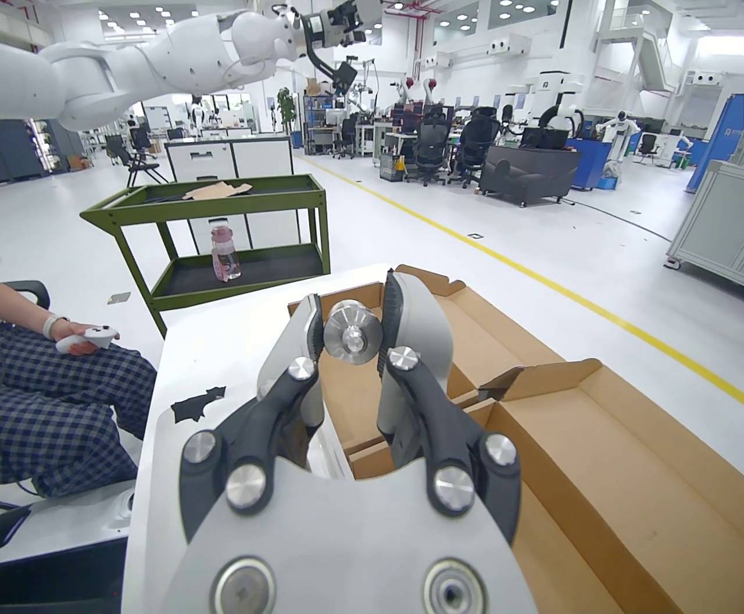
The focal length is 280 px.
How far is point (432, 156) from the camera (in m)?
4.089
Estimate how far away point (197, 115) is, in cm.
488.8
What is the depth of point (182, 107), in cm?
490.8
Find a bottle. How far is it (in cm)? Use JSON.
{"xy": [225, 263], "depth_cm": 113.9}
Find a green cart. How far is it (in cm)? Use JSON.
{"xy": [187, 282], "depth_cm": 113.4}
